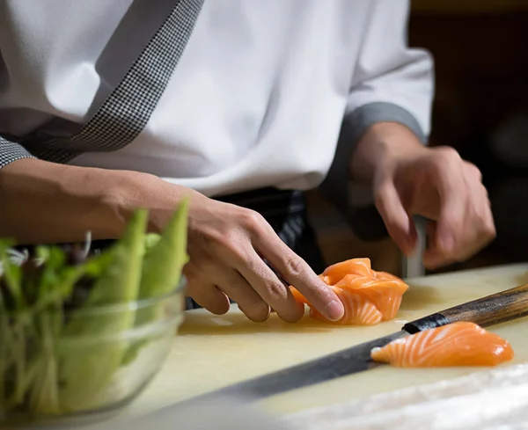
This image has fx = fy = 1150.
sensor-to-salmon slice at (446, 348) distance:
69.9 centimeters
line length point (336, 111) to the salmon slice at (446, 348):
32.4 centimeters
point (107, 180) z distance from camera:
78.2 centimeters
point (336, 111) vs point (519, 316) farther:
point (336, 111)
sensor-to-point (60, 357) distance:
57.6 centimeters
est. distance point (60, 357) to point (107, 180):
22.6 centimeters
